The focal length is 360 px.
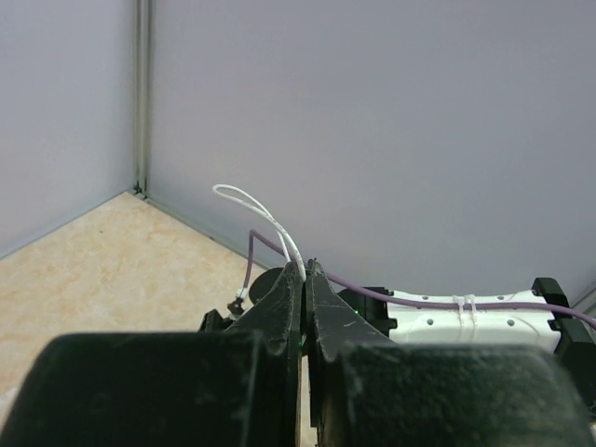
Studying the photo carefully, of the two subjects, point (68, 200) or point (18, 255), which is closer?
point (18, 255)

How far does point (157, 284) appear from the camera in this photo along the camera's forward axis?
2.513 ft

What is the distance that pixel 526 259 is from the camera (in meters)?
0.68

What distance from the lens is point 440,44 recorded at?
1.845ft

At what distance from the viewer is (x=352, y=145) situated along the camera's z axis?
70.8 centimetres

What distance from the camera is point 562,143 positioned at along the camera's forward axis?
1.850ft

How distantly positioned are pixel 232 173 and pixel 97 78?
33.4 centimetres

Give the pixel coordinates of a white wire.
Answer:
(276, 226)

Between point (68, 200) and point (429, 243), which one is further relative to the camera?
point (68, 200)

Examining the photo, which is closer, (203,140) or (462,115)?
(462,115)

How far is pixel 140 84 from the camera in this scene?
32.39 inches

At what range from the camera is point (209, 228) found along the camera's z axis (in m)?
0.95

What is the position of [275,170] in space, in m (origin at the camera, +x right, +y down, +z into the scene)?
(-0.062, -0.119, 0.813)

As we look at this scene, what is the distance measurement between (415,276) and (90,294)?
67.1cm

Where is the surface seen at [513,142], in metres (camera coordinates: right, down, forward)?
(0.345, -0.134, 0.590)

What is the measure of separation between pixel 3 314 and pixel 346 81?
2.402 ft

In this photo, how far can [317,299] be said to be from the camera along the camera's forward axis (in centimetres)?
10.1

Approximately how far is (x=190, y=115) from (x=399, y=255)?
0.57 m
